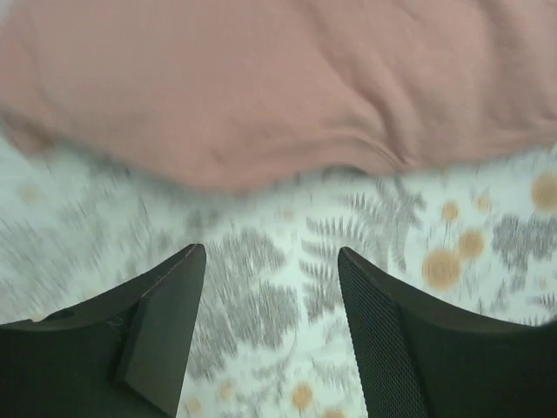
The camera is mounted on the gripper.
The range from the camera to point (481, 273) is 14 inches.
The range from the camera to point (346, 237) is 13 inches.
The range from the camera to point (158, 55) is 12 inches.
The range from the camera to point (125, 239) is 12 inches.
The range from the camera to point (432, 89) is 13 inches.
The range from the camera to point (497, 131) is 14 inches.
